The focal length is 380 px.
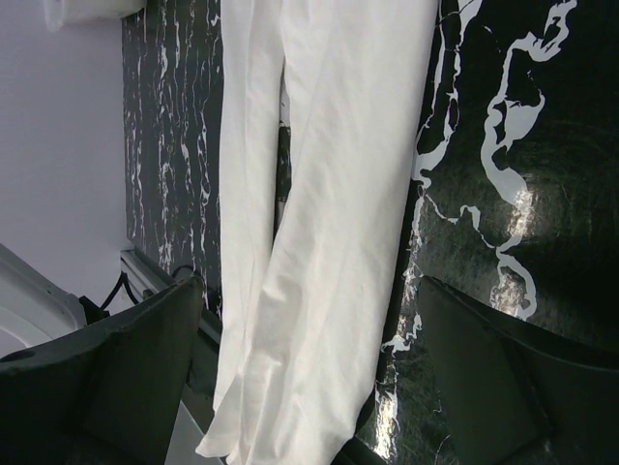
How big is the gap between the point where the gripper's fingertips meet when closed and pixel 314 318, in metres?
0.12

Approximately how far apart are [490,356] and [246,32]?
290 mm

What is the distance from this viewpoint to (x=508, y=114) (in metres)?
0.16

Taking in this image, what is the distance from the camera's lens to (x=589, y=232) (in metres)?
0.14

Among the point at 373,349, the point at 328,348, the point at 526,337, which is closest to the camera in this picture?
the point at 526,337

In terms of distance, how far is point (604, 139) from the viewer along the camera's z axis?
13.3 centimetres

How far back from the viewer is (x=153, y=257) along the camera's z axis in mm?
601

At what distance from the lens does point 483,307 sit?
109 millimetres

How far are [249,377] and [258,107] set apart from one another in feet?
0.67

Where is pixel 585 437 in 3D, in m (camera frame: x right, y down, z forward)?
(0.045, 0.033, 0.062)

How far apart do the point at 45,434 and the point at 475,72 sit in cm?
19.1

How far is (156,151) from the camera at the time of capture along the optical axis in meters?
0.55

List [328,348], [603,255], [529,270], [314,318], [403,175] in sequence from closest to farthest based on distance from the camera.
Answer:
[603,255] → [529,270] → [403,175] → [328,348] → [314,318]

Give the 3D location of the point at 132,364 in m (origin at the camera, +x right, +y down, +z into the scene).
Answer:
(-0.044, 0.031, 0.092)

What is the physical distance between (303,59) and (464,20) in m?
0.12

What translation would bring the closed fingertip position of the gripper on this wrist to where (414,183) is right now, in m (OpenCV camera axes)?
(0.055, -0.047, 0.050)

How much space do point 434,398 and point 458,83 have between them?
15.8 cm

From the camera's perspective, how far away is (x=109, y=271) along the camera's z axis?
0.78 meters

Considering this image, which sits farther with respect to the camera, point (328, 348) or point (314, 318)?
point (314, 318)

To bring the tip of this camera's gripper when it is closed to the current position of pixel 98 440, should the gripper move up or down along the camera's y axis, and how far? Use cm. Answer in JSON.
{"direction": "down", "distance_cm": 2.3}

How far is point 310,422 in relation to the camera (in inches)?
10.26

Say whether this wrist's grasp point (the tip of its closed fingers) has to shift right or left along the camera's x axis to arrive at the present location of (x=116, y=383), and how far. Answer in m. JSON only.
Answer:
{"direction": "left", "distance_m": 0.043}

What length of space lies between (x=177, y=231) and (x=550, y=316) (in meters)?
0.45

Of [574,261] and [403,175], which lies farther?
[403,175]

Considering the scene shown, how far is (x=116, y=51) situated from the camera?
27.27 inches

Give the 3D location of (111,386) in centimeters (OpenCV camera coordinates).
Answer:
(-4.4, 3.3, 8.3)

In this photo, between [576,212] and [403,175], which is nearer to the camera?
[576,212]
